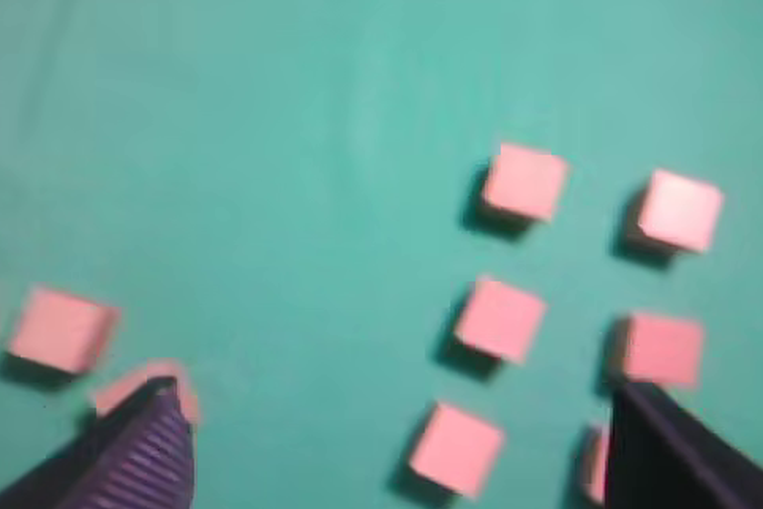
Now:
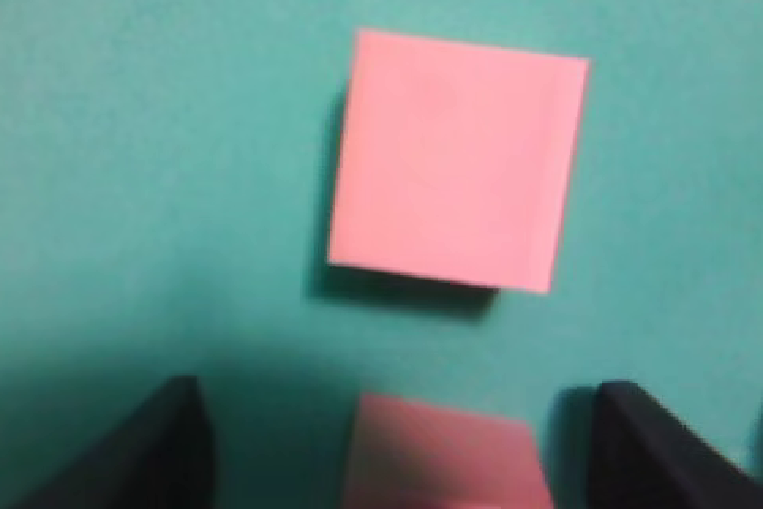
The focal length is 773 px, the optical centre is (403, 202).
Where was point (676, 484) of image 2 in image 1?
on the gripper
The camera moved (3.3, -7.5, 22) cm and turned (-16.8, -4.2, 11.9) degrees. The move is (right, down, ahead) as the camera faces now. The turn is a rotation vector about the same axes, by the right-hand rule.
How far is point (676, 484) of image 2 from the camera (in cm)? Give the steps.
Match in image 1: it moves with the camera, so can't triangulate
Estimated depth ≈ 8.7 cm
